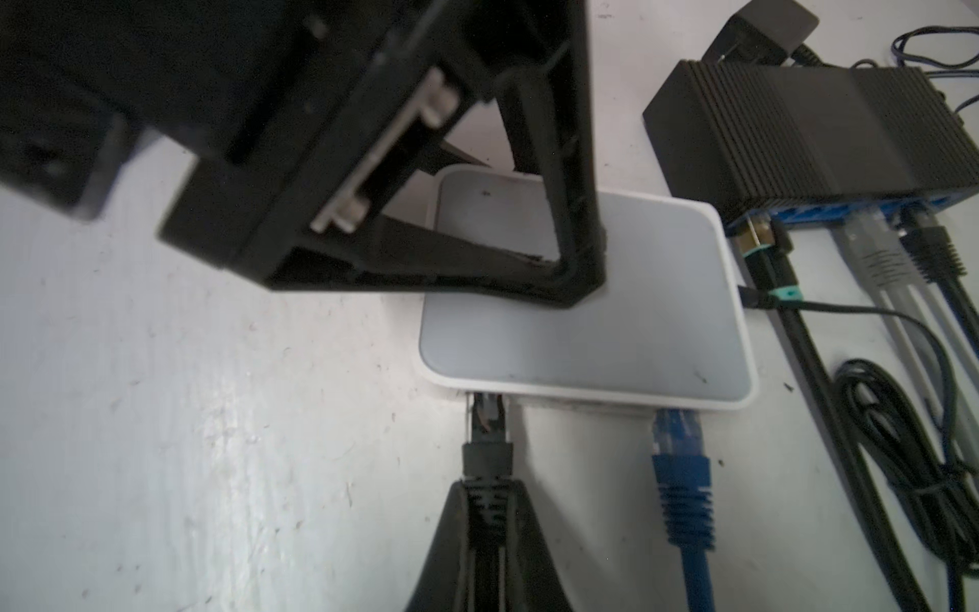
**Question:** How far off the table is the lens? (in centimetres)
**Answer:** 11.3 cm

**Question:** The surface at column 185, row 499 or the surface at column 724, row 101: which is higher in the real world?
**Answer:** The surface at column 724, row 101

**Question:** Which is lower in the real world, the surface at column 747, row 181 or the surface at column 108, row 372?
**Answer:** The surface at column 108, row 372

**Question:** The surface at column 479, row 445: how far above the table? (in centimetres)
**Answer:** 1.7 cm

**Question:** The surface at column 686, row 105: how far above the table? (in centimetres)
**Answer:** 2.5 cm

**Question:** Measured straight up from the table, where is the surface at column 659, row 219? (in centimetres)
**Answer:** 2.6 cm

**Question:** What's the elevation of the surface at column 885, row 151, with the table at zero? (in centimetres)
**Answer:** 2.7 cm

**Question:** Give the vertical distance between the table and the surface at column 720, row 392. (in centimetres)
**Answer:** 2.4 cm

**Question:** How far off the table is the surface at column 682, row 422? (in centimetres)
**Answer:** 1.7 cm

